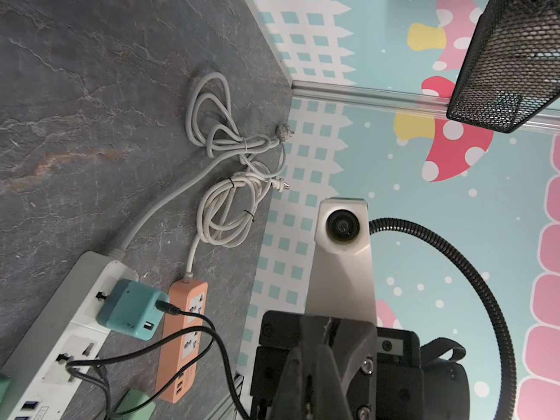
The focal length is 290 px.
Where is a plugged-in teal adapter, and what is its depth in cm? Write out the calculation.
Pixel: (129, 315)
Endpoints: (107, 298), (160, 319)
Span in the image = sqrt((160 - 107)^2 + (319 - 298)^2) = 57 px
Real span ≈ 5.2 cm
Distance from the camera = focal length * real span / span in the image = 290 * 5.2 / 57 = 26.5 cm
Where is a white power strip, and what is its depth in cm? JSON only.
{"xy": [66, 331], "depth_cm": 23.7}
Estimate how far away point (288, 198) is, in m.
0.786
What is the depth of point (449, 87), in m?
0.658
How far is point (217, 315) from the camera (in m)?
0.561
